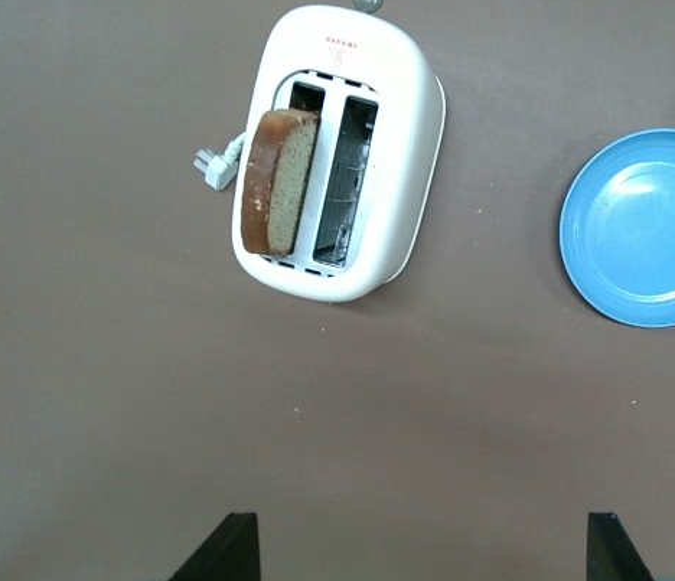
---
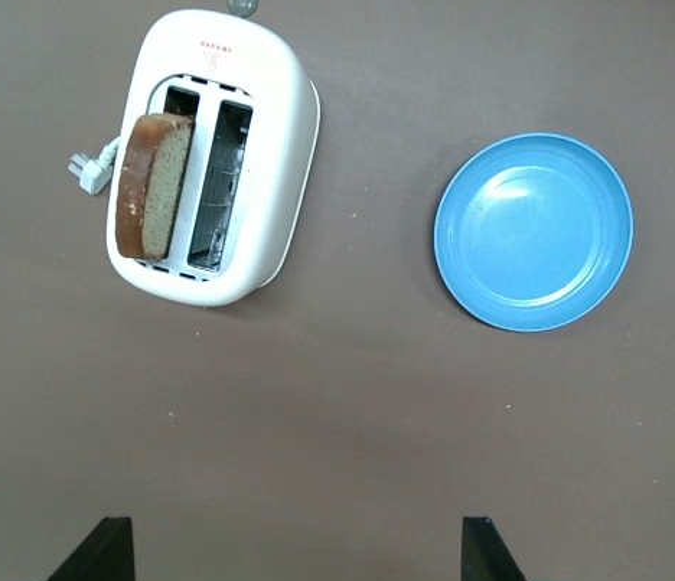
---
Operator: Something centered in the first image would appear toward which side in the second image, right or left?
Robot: left
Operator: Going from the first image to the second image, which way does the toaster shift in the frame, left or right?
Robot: left
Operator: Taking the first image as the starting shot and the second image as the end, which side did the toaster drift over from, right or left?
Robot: right
